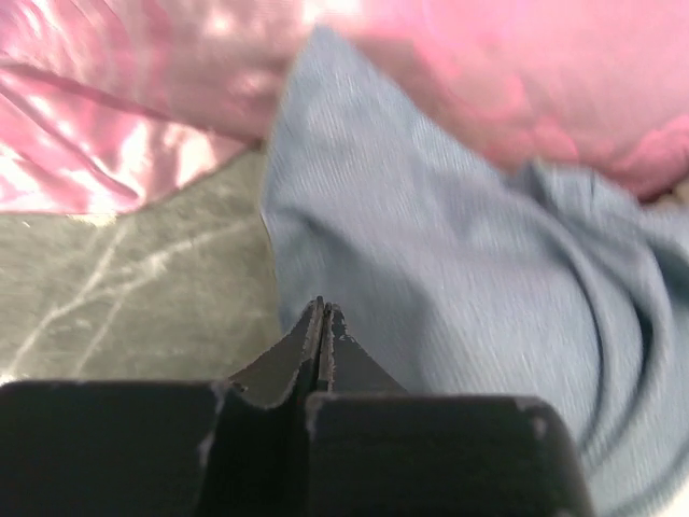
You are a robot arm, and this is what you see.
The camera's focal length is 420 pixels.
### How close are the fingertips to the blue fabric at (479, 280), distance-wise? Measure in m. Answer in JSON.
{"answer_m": 0.07}

